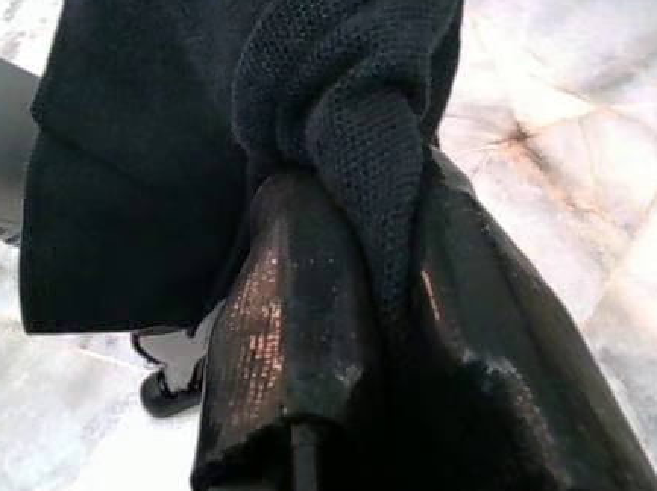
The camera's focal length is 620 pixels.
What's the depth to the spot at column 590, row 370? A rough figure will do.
7 cm

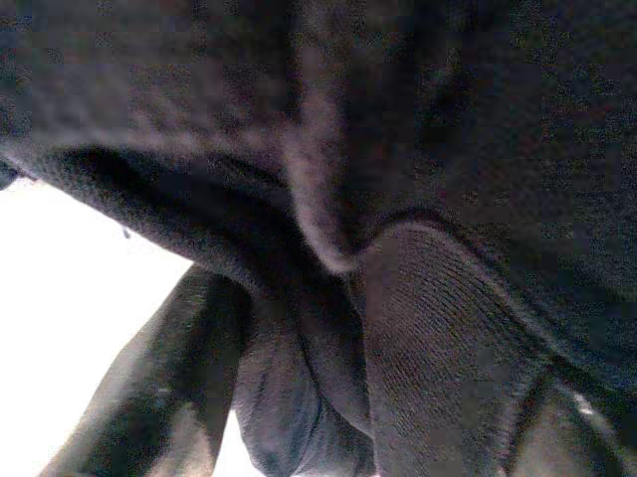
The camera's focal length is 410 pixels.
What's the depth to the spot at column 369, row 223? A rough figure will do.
7 cm

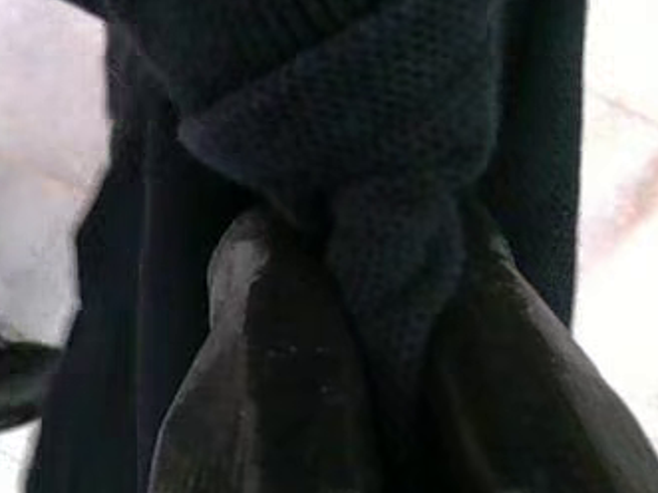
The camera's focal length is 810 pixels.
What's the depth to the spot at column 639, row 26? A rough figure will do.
84 cm

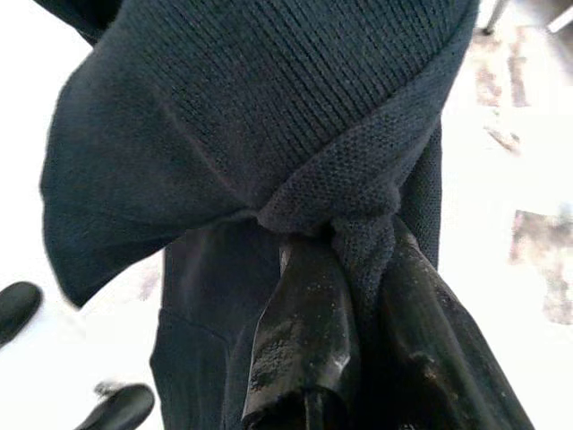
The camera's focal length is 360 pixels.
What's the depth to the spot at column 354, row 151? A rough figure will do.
6 cm

